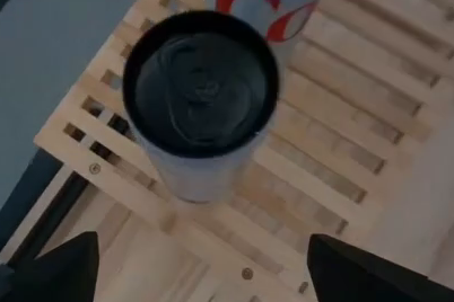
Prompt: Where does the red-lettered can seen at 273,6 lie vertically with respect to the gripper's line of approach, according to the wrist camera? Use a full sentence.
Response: The gripper's vertical error to the red-lettered can seen at 273,6, expressed in its own frame, is 80 mm up.

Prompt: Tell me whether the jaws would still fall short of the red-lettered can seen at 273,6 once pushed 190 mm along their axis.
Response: No

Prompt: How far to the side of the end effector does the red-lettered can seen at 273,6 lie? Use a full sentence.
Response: Centering the tool tip on the red-lettered can seen at 273,6 calls for a sideways translation of 36 mm to the right.

